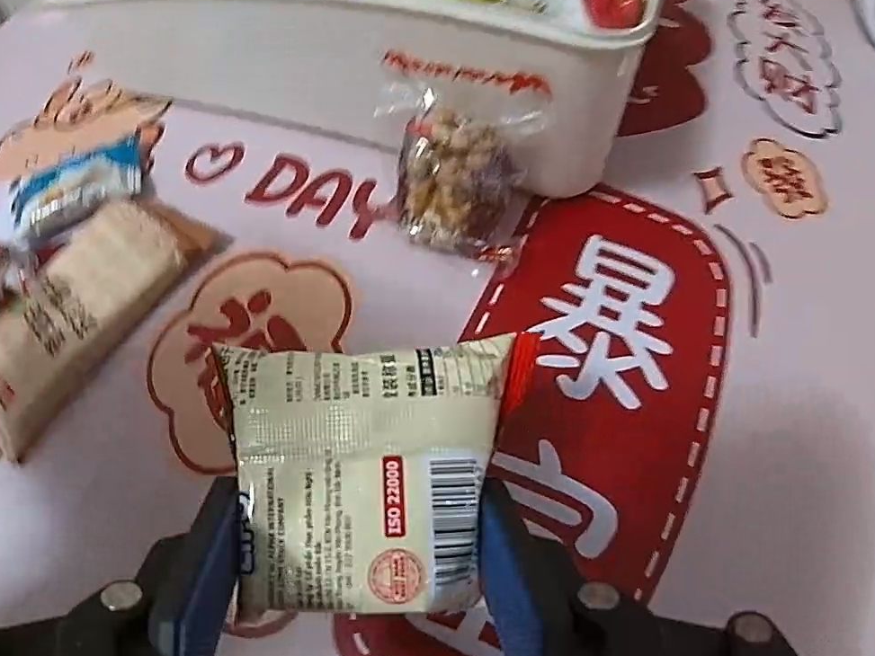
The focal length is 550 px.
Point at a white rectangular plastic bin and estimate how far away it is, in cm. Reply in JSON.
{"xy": [321, 43], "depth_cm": 18.7}
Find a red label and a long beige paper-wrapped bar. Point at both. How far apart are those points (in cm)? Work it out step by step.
Red label: at (392, 496), depth ≈ 10.6 cm
Long beige paper-wrapped bar: at (87, 304), depth ≈ 20.6 cm
Difference across the image ≈ 12.7 cm
Depth difference = 20.6 − 10.6 = 10.0 cm
Distance = √(difference across the image² + depth difference²) = √(12.7² + 10.0²) = 16.2 cm
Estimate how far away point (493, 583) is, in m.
0.090
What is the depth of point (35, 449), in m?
0.195
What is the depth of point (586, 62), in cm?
13.8
